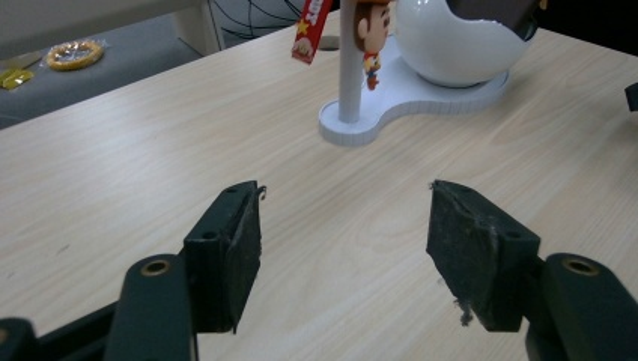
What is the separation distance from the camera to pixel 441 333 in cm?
18.9

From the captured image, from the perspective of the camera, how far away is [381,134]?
311 mm

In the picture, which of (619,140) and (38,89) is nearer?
(619,140)

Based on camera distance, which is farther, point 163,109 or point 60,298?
point 163,109

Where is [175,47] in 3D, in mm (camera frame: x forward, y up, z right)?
(1807, 742, -800)

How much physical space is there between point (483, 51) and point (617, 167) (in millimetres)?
150

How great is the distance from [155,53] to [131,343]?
6.737ft

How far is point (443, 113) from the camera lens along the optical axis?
0.329 meters

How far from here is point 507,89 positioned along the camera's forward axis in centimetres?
35.9

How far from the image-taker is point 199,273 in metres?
0.070

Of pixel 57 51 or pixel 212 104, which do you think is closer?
pixel 212 104

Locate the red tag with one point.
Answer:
(312, 30)

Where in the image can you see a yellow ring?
(72, 56)

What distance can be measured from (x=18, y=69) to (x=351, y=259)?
2.194 metres

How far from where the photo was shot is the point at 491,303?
0.073 meters

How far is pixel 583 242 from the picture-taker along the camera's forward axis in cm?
22.7

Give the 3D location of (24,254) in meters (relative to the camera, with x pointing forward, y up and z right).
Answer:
(0.230, -0.053, -0.209)

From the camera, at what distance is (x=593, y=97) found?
13.57 inches

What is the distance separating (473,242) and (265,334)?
0.495 ft
